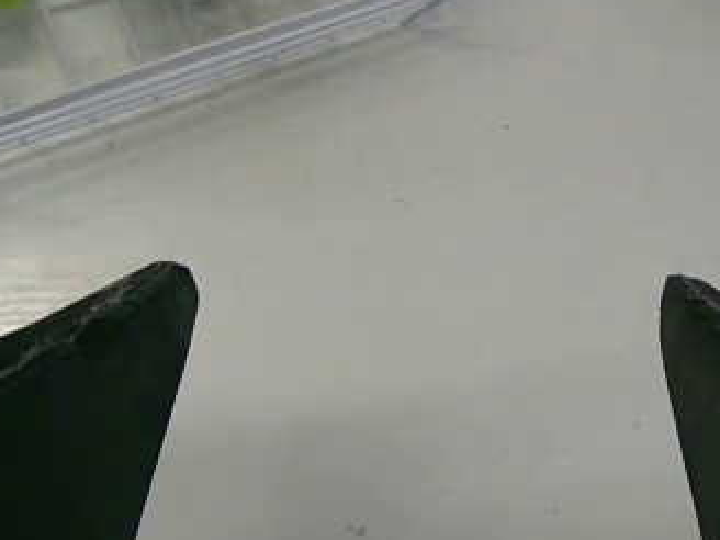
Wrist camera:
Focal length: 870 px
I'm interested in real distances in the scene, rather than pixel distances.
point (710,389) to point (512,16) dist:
0.401 metres
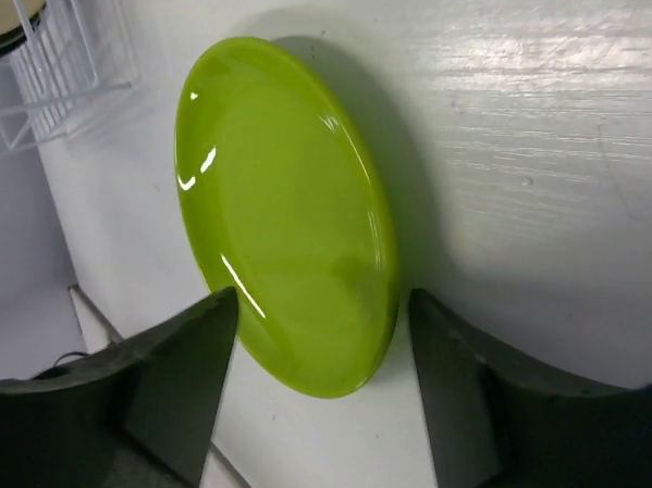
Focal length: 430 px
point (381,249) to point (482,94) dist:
0.054 metres
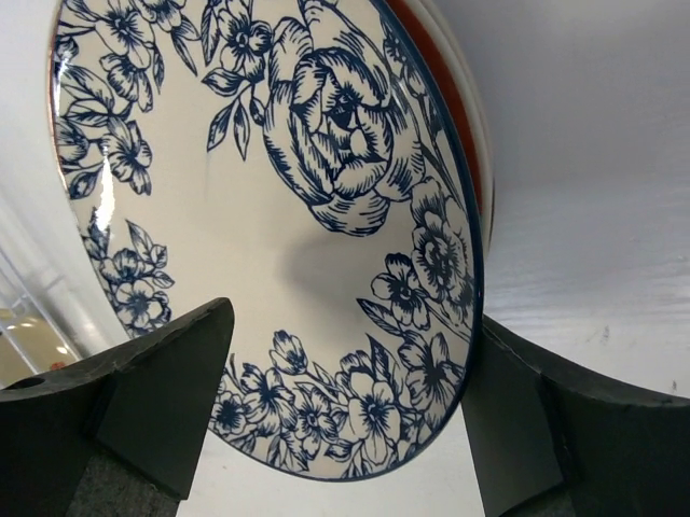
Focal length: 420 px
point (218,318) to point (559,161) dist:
0.141 metres
